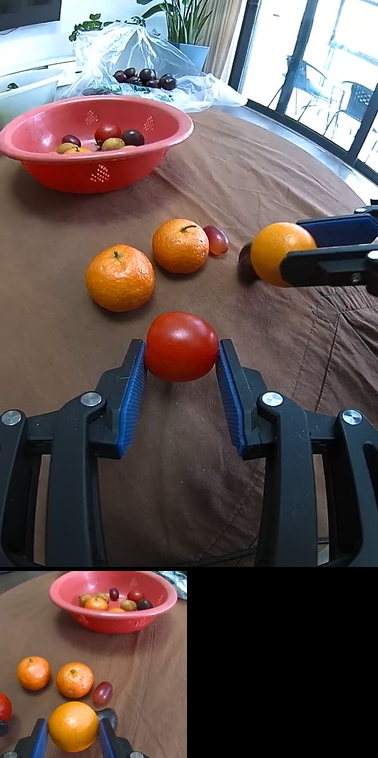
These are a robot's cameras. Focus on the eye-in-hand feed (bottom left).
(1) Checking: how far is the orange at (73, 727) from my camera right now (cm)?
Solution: It's about 11.1 centimeters away.
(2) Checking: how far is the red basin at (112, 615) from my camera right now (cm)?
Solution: It's about 17.8 centimeters away.
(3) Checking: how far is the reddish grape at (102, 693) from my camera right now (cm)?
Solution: It's about 17.4 centimeters away.
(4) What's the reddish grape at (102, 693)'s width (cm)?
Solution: It's about 1.9 centimeters across.
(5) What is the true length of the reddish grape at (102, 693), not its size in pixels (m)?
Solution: 0.028 meters or so.
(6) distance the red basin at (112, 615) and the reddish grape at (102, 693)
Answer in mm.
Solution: approx 84 millimeters
